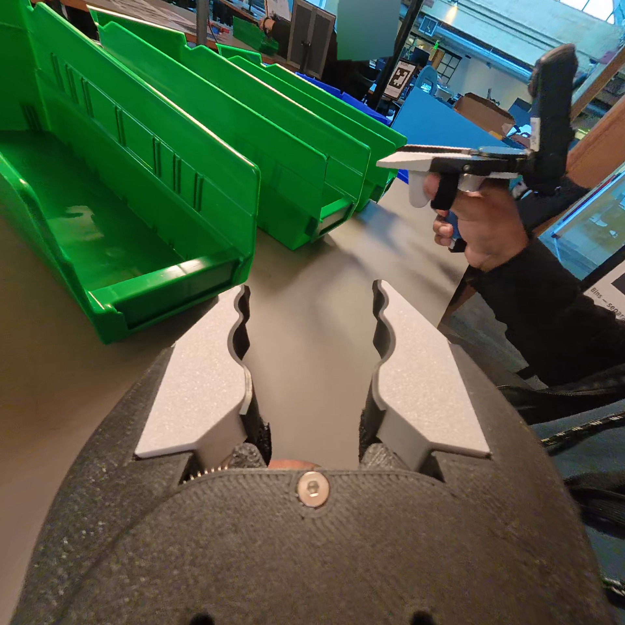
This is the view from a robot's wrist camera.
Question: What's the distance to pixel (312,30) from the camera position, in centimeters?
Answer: It's 151.4 cm away.

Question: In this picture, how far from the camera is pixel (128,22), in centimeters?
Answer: About 27.1 cm.

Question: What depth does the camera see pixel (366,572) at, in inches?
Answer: 1.6 in or so.

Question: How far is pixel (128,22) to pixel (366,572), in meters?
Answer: They're about 0.457 m apart.

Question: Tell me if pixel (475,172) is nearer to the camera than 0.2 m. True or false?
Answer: False.

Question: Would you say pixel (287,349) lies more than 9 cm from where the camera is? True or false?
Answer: True.

